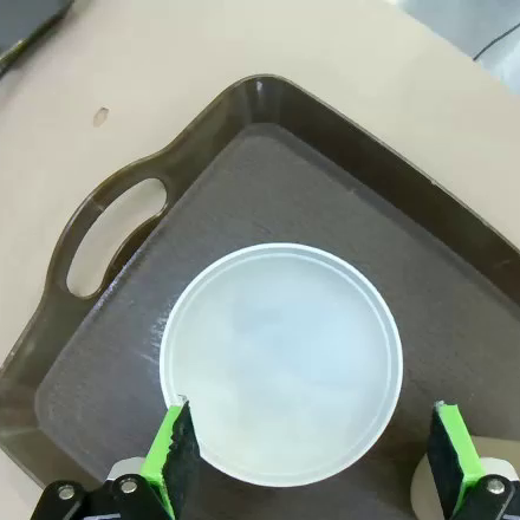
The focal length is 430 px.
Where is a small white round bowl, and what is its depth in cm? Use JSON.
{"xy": [278, 355], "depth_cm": 22.7}
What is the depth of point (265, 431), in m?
0.210
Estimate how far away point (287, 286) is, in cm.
22.0
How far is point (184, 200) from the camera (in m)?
0.253
